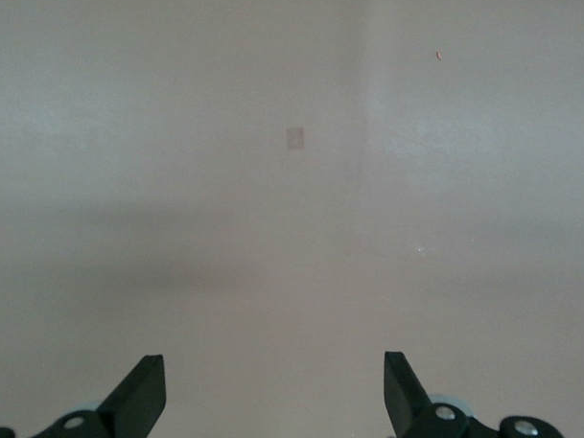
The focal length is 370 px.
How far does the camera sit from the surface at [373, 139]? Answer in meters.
It's 0.518 meters away.
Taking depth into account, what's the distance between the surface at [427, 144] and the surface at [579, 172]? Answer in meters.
It comes to 0.234 meters.
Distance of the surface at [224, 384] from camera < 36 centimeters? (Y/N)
N
